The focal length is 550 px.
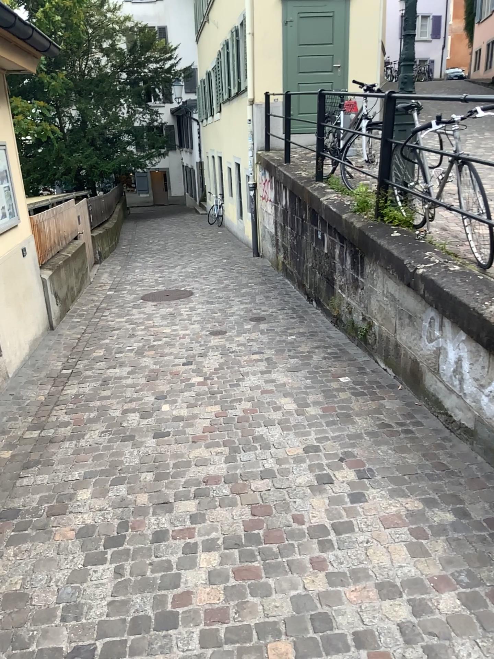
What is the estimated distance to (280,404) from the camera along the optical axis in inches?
149

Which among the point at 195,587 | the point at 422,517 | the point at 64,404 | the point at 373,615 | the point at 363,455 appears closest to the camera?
the point at 373,615

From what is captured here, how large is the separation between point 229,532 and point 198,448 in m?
0.84

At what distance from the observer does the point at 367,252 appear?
419 cm

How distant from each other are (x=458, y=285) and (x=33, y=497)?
8.35ft

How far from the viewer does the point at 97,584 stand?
220cm

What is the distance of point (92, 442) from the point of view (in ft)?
11.1

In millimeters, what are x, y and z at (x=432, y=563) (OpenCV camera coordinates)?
(746, 966, 2191)

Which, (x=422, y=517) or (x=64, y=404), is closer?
(x=422, y=517)

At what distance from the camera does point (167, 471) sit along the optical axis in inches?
119

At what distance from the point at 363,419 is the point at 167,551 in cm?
158

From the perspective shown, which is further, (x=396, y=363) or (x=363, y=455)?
(x=396, y=363)

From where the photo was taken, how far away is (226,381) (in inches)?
167

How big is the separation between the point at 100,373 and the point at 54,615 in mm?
2643

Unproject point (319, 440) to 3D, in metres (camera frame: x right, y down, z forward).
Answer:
(0.43, 0.70, 3.25)

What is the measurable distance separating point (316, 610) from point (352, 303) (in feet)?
10.4

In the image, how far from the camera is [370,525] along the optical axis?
2449 millimetres

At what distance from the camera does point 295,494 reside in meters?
2.72

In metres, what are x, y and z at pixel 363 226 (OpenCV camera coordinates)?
(0.91, -0.75, 4.27)

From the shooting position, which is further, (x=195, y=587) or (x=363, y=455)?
(x=363, y=455)

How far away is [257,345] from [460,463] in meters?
2.35

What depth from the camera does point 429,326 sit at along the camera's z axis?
342cm

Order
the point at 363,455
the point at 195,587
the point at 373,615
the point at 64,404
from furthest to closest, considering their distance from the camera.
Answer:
the point at 64,404, the point at 363,455, the point at 195,587, the point at 373,615
